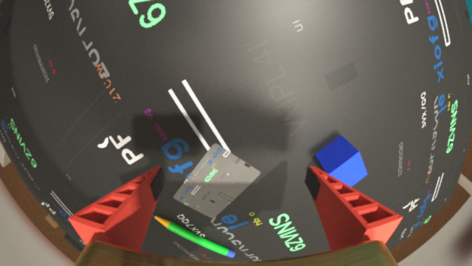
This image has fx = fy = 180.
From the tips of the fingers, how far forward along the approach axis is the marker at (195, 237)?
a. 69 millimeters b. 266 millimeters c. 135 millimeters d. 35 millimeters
d.

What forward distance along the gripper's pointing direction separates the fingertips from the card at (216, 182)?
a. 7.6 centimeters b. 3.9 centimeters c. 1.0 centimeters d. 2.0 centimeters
b.

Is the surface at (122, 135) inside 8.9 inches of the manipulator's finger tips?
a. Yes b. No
a.

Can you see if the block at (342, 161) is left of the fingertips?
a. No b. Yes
a.

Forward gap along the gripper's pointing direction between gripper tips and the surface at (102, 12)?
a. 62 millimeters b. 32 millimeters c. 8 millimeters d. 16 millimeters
b.

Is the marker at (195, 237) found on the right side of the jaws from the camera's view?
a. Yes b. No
b.

